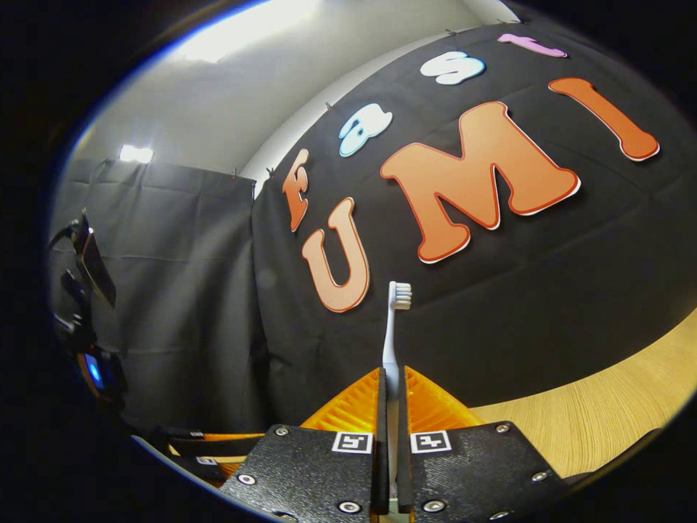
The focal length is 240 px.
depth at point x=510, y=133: 312 millimeters.
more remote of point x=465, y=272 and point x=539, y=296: Point x=465, y=272.
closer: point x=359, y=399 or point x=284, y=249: Point x=359, y=399.
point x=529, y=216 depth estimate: 306 millimeters.
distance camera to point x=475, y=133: 370 millimeters.
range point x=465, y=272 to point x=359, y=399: 372 millimeters.
